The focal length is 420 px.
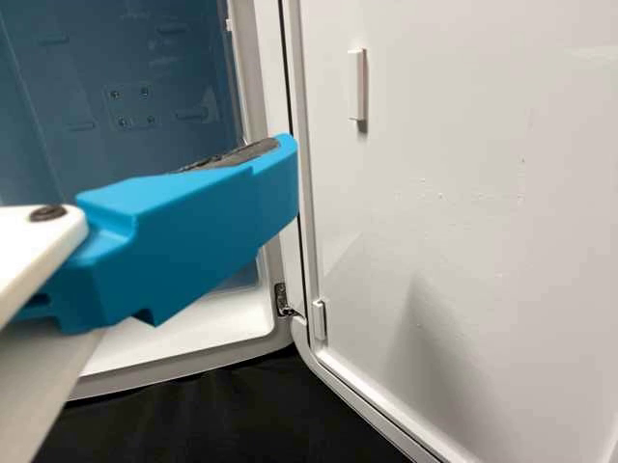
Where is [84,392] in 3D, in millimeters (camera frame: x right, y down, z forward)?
(-184, 134, 355)

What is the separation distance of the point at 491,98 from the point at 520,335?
10.3 centimetres

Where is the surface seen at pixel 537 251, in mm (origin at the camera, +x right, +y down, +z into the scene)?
(93, 8, 170)

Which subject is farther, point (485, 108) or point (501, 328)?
point (501, 328)

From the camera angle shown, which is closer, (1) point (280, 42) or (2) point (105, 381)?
(1) point (280, 42)

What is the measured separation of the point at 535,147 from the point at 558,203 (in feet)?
0.074

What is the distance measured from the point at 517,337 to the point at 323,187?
0.455 ft

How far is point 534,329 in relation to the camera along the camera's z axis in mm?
182

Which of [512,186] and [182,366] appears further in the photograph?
[182,366]

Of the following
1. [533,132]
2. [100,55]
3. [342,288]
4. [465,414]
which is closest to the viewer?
[533,132]

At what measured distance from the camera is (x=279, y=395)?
350 millimetres

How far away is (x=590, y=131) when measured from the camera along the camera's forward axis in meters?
0.142

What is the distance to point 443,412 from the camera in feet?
0.813

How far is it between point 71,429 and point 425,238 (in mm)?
317

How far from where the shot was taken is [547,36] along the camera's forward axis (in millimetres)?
144

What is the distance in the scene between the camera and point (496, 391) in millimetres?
210

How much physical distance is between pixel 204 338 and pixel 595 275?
307 mm

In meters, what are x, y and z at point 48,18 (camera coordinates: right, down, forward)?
(-0.245, -0.205, 0.406)

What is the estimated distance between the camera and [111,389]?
360 millimetres

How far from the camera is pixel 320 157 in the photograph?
26.4 cm

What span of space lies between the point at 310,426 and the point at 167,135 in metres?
0.338

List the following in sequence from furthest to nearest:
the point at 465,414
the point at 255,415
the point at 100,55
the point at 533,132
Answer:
the point at 100,55
the point at 255,415
the point at 465,414
the point at 533,132

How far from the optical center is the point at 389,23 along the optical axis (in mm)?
193
